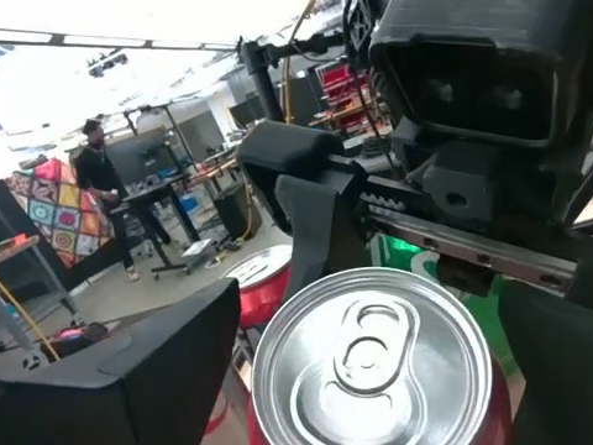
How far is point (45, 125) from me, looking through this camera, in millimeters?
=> approximately 4634 millimeters
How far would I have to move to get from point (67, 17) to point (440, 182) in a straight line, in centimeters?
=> approximately 415.2 centimeters
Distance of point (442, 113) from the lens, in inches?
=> approximately 4.5 inches
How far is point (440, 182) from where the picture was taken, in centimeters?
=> approximately 11.7 centimeters
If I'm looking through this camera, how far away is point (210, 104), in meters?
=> approximately 4.978 meters
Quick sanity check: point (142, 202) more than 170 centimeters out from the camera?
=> yes
